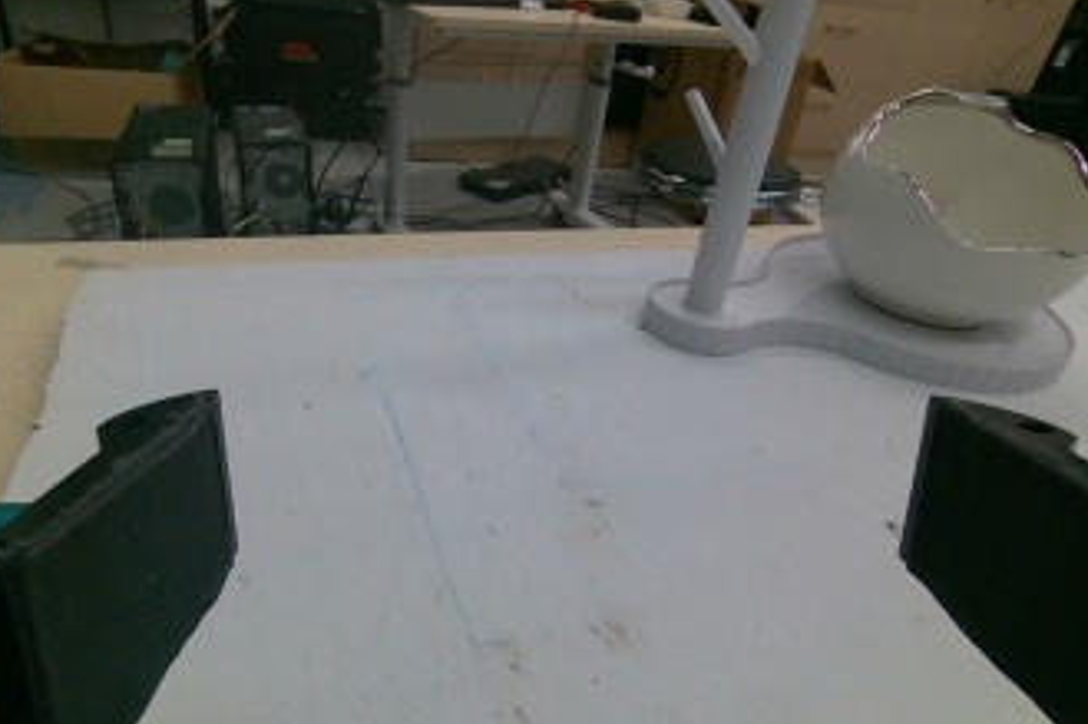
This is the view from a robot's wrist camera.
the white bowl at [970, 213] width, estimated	13cm.
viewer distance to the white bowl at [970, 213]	43cm.
